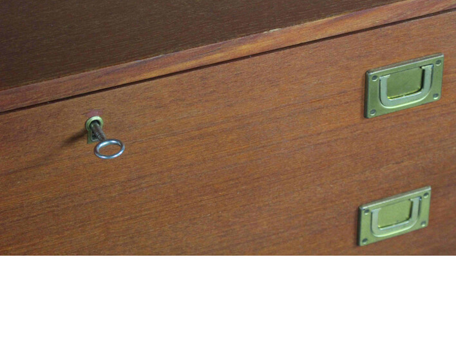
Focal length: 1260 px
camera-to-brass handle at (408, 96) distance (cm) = 132
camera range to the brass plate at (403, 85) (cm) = 132
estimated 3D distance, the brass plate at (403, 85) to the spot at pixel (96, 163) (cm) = 33
